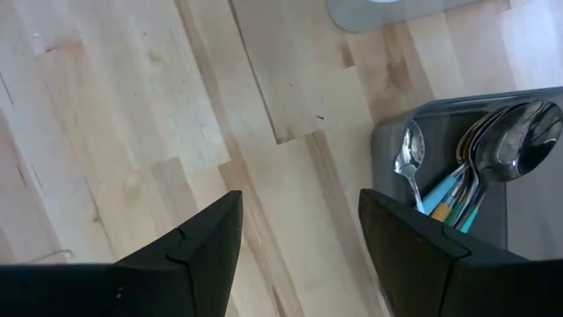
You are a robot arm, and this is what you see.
Suppose the picture is shown in a mirror. Does the metal spoon near (519, 140) then appear on the right? -> no
For a loop over y counting down from height-1 in top-left-origin pixel coordinates, which is reached first, the metal spoon near (519, 140) or the handle near (442, 210)? -> the handle
If I nudge the handle near (442, 210) horizontally to decrease its separation from the gripper, does it move right or left? -> left
